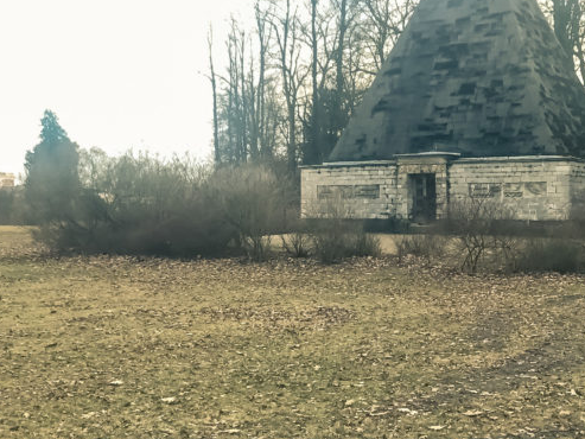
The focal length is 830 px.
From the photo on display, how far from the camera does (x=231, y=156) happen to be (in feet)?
166

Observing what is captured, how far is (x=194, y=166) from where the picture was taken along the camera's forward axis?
916 inches

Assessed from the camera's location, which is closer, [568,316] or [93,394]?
[93,394]

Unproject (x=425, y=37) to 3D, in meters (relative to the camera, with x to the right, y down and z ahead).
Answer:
(5.00, -6.91, 31.66)

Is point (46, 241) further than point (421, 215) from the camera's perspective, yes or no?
No

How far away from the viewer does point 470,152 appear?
28.7 metres

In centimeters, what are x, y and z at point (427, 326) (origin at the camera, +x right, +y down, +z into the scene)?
(192, 153, 1204)

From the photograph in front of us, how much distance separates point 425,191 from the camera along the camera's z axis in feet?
95.1

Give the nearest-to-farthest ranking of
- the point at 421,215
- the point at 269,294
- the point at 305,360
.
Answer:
1. the point at 305,360
2. the point at 269,294
3. the point at 421,215

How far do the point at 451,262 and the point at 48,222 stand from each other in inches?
454

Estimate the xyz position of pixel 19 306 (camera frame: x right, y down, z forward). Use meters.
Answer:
(-4.71, 1.50, 14.06)

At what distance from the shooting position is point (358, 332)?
38.1 ft

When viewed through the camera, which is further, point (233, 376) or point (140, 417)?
point (233, 376)

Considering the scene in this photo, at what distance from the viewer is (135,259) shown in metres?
22.1

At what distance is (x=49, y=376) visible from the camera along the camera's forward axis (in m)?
8.96

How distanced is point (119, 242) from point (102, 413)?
1588 centimetres

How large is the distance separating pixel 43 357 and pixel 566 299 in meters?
8.93

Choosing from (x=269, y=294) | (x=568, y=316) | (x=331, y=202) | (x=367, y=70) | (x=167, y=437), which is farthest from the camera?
(x=367, y=70)

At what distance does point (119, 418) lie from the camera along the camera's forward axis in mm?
7330

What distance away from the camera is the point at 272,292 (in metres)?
16.1

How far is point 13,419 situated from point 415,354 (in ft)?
16.1

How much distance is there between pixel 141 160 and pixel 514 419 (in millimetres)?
17400

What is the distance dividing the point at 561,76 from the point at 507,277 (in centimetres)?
1599
